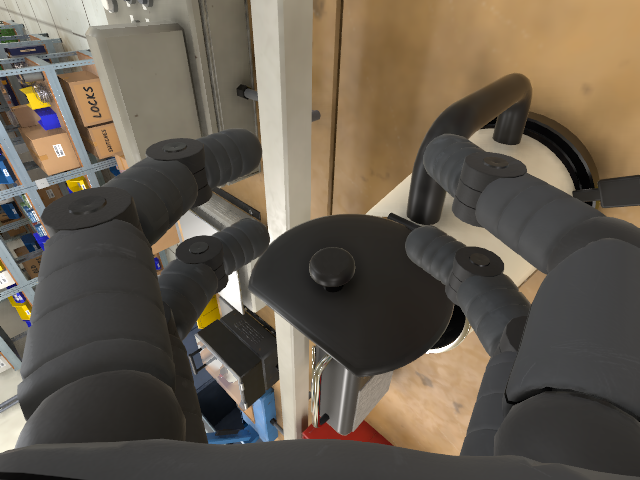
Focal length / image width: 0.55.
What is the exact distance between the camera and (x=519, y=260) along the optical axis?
0.273m

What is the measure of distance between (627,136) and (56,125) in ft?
13.091

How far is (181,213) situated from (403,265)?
0.139m

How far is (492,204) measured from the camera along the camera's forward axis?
92 millimetres

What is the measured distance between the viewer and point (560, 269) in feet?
0.220

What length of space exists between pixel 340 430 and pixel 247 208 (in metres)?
0.481

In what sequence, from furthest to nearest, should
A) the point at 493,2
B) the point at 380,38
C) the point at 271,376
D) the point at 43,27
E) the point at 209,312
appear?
the point at 43,27 → the point at 209,312 → the point at 271,376 → the point at 380,38 → the point at 493,2

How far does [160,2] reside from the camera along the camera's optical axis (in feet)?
1.727

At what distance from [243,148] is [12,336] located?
540.2 centimetres

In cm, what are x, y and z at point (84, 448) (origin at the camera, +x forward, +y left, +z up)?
(3.7, 2.4, -2.1)

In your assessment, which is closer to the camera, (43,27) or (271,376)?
(271,376)

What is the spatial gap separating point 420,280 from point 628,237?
0.130 meters

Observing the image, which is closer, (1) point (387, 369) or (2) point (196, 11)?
(1) point (387, 369)

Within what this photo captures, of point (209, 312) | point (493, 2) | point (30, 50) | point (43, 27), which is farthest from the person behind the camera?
point (43, 27)

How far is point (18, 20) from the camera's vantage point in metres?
4.572

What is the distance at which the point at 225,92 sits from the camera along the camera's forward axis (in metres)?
0.580

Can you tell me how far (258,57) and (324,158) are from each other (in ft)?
0.659

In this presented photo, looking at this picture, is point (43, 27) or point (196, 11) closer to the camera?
point (196, 11)

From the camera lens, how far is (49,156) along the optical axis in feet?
10.382

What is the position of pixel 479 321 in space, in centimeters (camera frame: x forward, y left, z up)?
(11.0, -4.9, -2.5)

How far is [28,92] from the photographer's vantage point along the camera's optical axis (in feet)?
9.965

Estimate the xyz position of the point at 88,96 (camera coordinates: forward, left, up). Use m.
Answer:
(3.174, 2.030, 1.258)

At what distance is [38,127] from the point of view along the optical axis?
10.655ft
